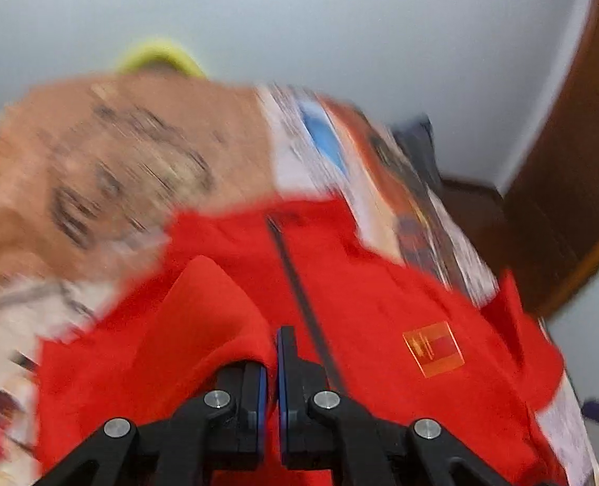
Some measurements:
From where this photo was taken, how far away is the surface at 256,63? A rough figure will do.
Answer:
Looks like 108 cm.
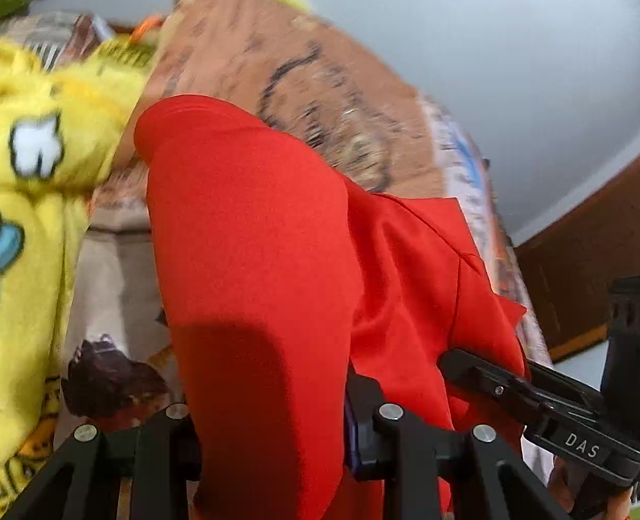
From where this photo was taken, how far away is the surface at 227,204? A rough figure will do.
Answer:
Looks like 9 cm.
